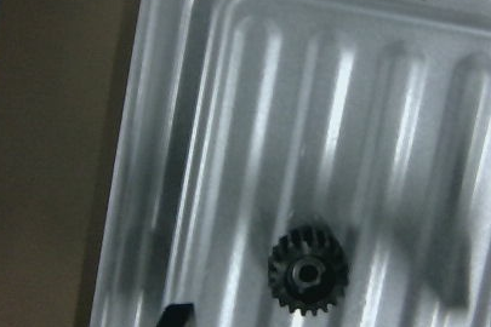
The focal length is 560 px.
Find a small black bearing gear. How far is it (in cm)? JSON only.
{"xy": [306, 263], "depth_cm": 14.8}
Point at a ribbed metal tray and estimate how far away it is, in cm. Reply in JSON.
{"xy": [468, 102], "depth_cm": 15.3}
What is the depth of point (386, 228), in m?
0.156
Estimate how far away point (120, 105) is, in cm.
15.7
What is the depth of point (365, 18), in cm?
15.2
